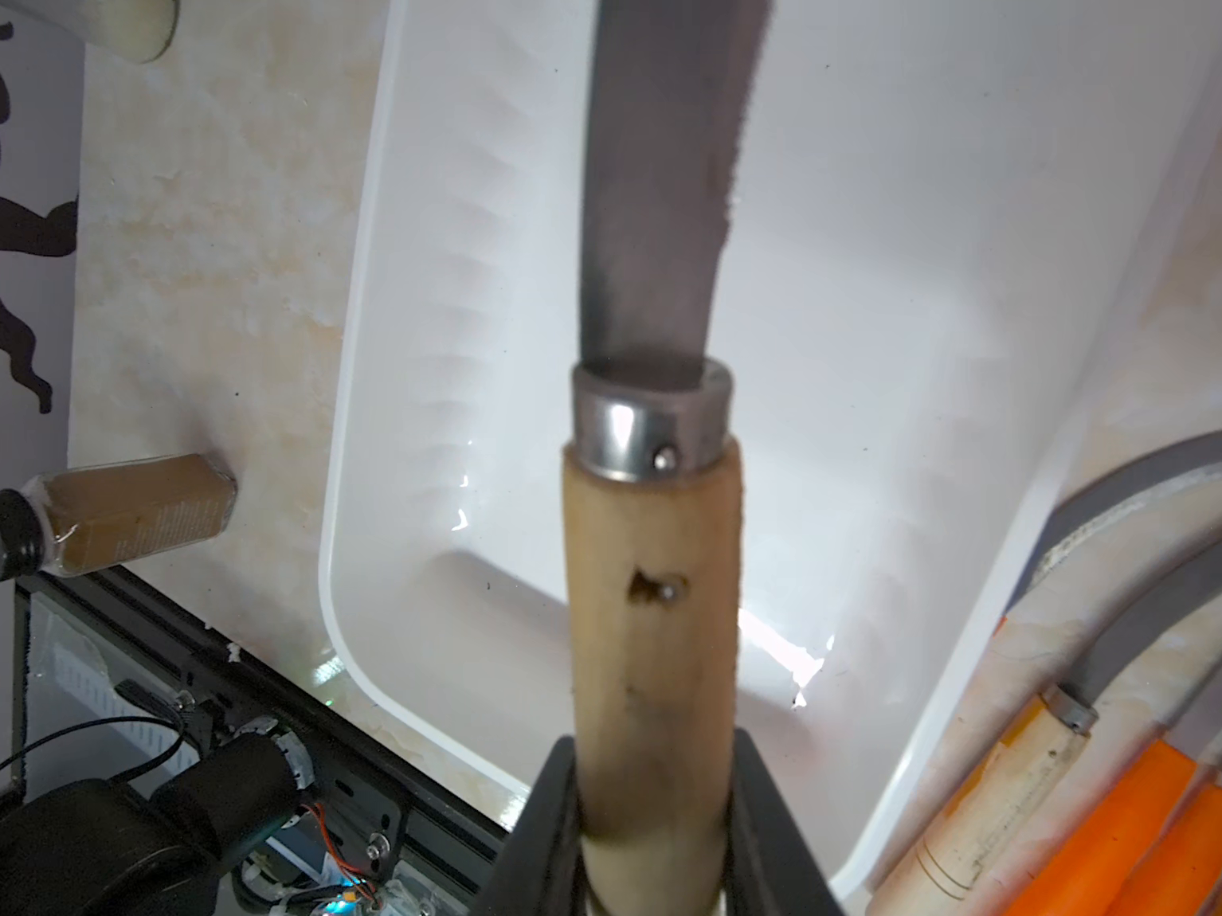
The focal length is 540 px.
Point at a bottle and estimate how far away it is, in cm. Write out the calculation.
Pixel: (82, 519)
Edges: (89, 467), (106, 566)
Apparent span = √((106 - 89)² + (566 - 467)²) = 100 px
True span ≈ 5.2 cm
Distance = focal length · true span / apparent span = 540 · 5.2 / 100 = 28.1 cm
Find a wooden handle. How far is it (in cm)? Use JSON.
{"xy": [651, 539], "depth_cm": 5.7}
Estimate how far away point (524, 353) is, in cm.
26.9
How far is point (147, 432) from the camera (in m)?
0.371
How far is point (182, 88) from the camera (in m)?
0.321
